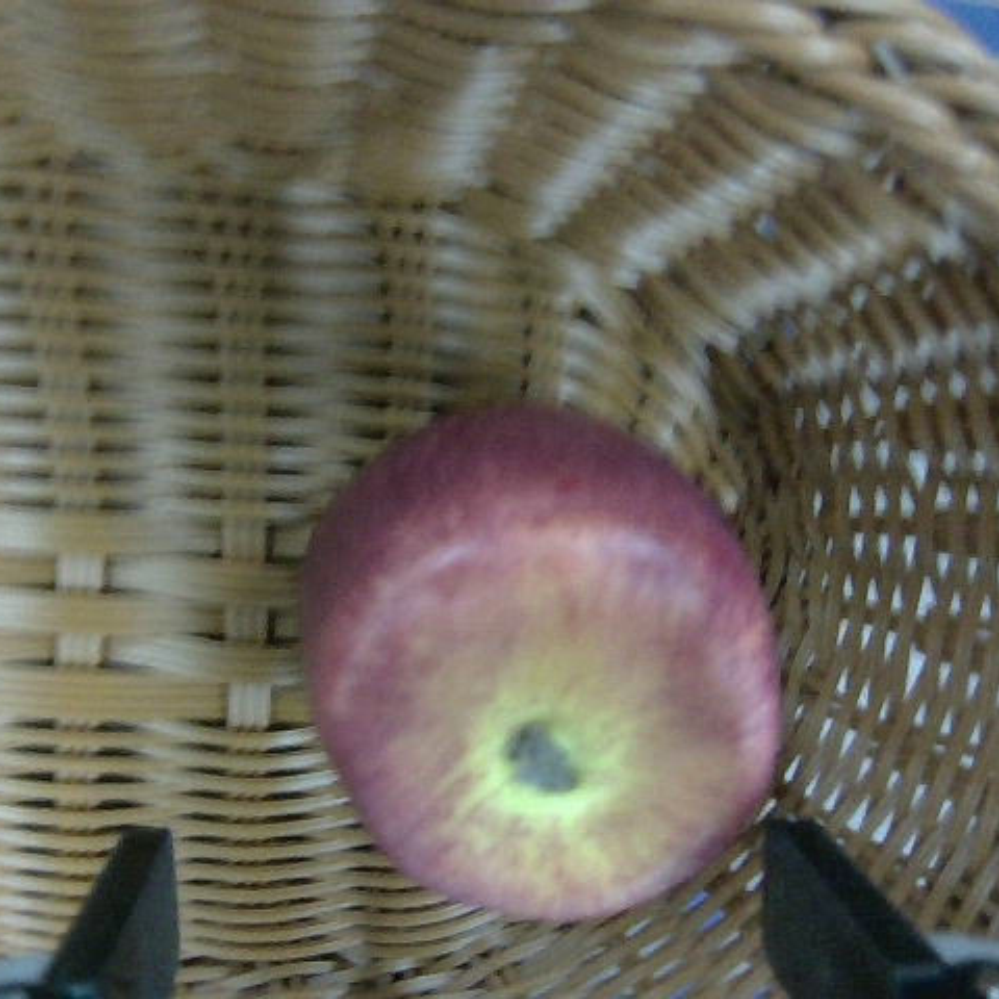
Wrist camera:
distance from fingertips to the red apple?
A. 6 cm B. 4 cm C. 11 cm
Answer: B. 4 cm
